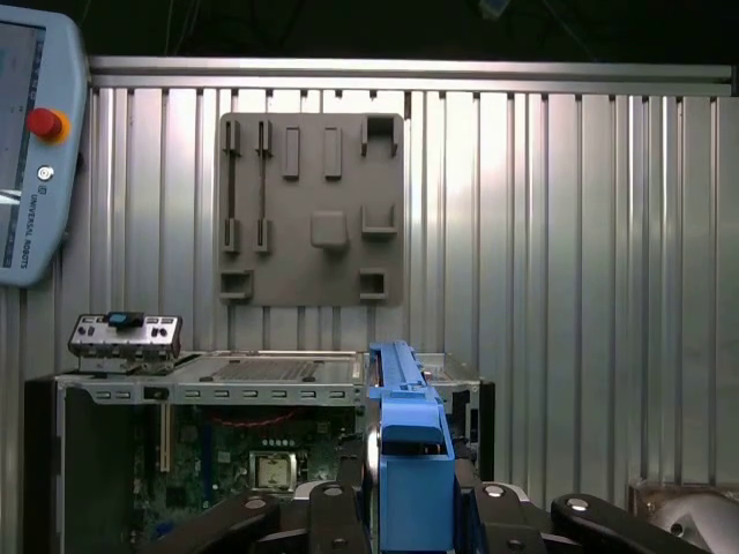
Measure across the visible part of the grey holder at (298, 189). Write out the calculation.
True size ≈ 21.4 cm
Opposite edges: (311, 114), (311, 305)
Size in pixels = 305 − 114 = 191 px
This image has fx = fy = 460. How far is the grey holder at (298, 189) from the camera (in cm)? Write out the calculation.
Distance from the camera = focal length × true size ÷ size in pixels = 460 × 21.4 ÷ 191 = 51.5 cm
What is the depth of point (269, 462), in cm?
49.4
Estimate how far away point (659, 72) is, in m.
0.528
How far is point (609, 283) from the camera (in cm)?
52.6
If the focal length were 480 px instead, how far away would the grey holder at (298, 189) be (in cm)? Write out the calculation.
Distance from the camera = focal length × true size ÷ size in pixels = 480 × 21.4 ÷ 191 = 53.8 cm
